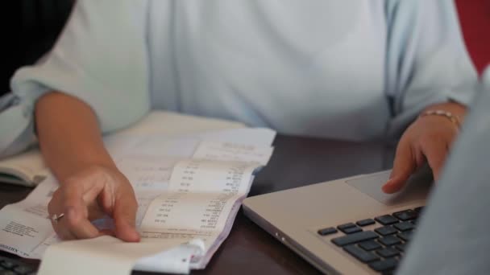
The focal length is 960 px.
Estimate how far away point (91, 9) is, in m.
1.285
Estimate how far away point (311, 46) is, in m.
1.338
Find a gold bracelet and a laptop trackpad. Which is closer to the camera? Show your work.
Gold bracelet: at (443, 114), depth ≈ 117.5 cm
Laptop trackpad: at (400, 197), depth ≈ 101.9 cm
Comparison: 101.9 < 117.5
Answer: laptop trackpad
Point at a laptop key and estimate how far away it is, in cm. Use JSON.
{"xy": [355, 238], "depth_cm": 90.8}
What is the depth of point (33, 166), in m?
1.129
